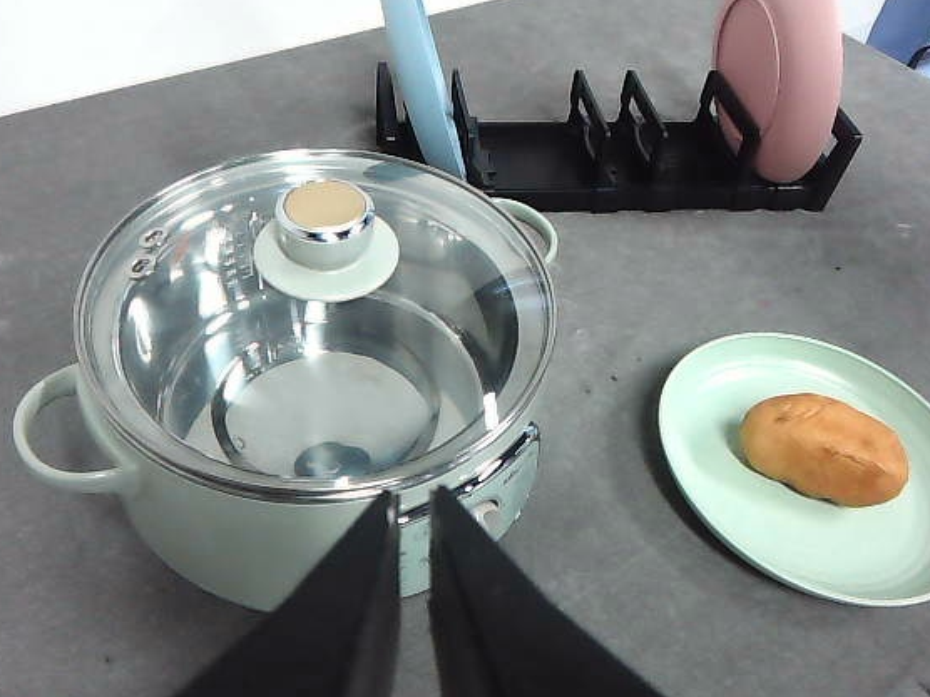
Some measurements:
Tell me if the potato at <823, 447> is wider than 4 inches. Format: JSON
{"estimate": false}

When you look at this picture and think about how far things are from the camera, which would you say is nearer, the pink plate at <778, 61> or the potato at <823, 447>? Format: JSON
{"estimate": "potato"}

